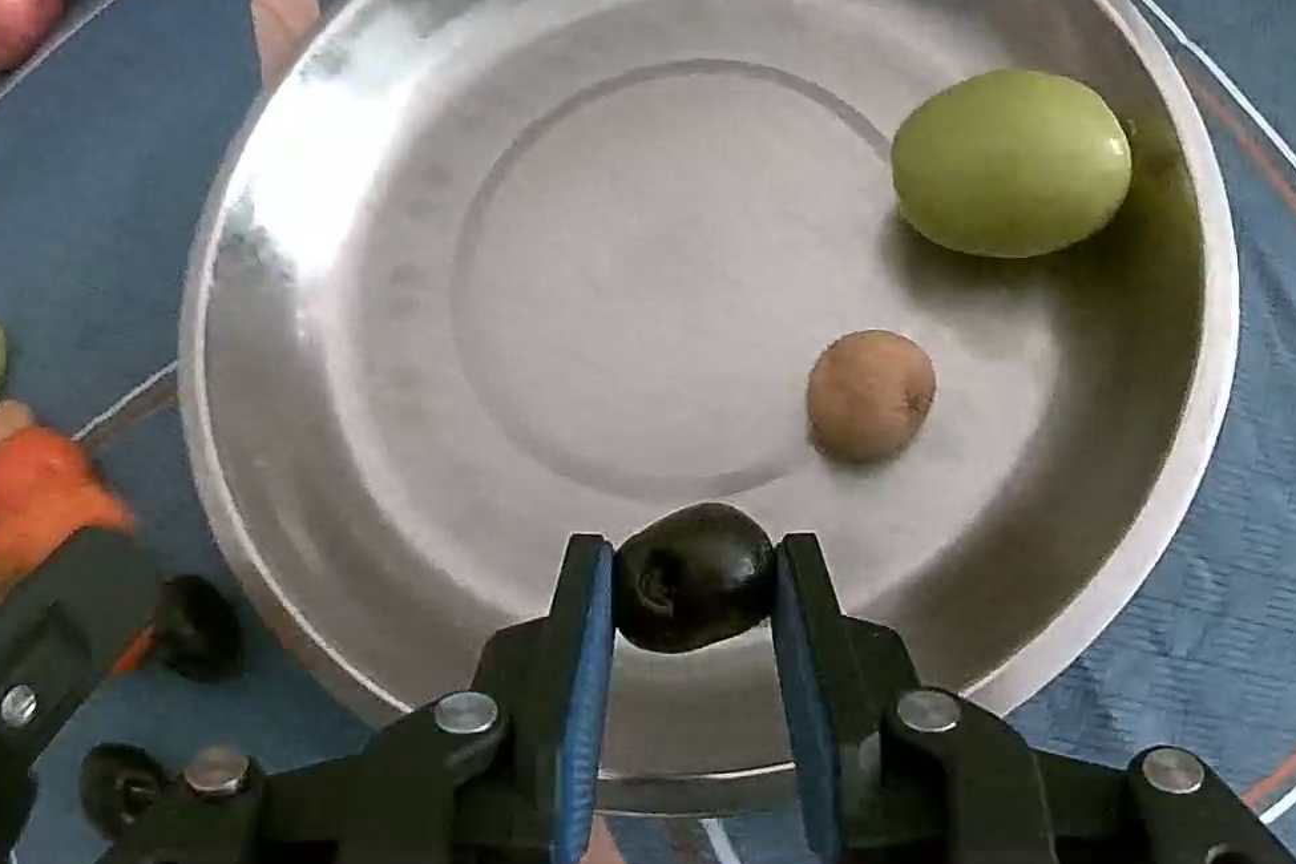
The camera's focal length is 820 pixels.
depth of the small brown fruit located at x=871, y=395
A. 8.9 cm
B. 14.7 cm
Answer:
B. 14.7 cm
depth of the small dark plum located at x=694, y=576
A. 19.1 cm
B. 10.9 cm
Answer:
B. 10.9 cm
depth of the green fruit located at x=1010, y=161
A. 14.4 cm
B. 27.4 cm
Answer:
A. 14.4 cm
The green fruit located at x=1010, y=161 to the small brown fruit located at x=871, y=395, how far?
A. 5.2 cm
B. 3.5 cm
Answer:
A. 5.2 cm
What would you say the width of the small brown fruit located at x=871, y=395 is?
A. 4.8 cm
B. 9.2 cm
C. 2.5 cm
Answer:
C. 2.5 cm
